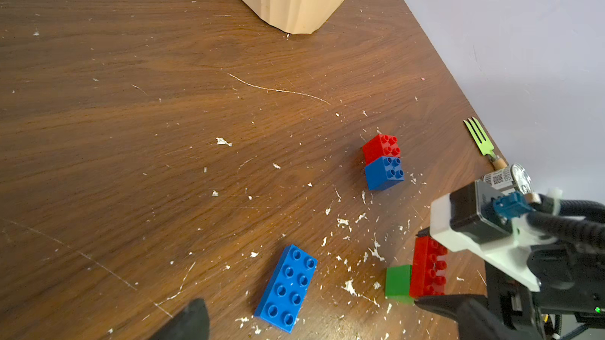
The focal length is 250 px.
how far is the tin can at column 507, row 180 from the green fork at column 472, row 123 in real life
No need to be exact. 17 centimetres
Could a parallel gripper set to 7 centimetres close around the long blue brick at column 283, row 297? yes
Between the green brick at column 396, row 274 and the green fork at column 472, row 123, which is at greater depth? the green fork
Which one is closer to the lens, the tin can at column 507, row 180 or the long blue brick at column 283, row 297, in this image? the long blue brick
